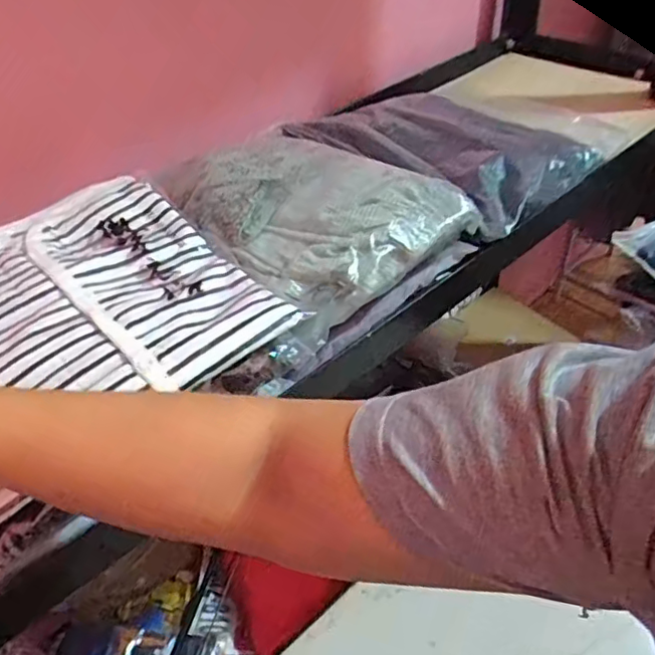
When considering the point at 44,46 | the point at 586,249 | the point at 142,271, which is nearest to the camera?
the point at 142,271

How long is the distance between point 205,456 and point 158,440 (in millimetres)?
28

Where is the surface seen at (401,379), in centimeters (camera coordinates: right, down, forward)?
(16.3, 11.4, 132.6)

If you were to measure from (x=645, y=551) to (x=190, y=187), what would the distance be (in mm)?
546

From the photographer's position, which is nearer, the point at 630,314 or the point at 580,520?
the point at 580,520

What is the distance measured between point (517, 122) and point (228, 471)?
2.190ft

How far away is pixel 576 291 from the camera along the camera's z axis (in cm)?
180.5

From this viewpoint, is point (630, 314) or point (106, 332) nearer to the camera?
point (106, 332)

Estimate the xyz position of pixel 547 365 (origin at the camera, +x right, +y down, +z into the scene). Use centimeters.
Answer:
(9.7, 1.7, 26.5)

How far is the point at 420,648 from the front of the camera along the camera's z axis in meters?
0.539

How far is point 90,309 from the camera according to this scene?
47.3 centimetres

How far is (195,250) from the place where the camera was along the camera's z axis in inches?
21.85

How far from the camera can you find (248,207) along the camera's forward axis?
593mm

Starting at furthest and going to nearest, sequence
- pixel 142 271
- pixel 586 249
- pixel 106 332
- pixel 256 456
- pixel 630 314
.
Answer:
pixel 586 249
pixel 630 314
pixel 142 271
pixel 106 332
pixel 256 456

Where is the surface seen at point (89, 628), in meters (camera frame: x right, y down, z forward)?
(-0.410, 0.520, 1.036)

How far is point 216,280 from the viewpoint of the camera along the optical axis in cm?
51.1

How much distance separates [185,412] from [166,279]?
0.214 meters

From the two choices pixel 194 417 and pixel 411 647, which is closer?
pixel 194 417

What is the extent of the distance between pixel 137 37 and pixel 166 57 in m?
0.058

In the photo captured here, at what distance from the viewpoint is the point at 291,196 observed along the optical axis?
1.952ft

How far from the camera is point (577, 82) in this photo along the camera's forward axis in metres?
0.964

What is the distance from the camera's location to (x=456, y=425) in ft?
0.844

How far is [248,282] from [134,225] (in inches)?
5.43
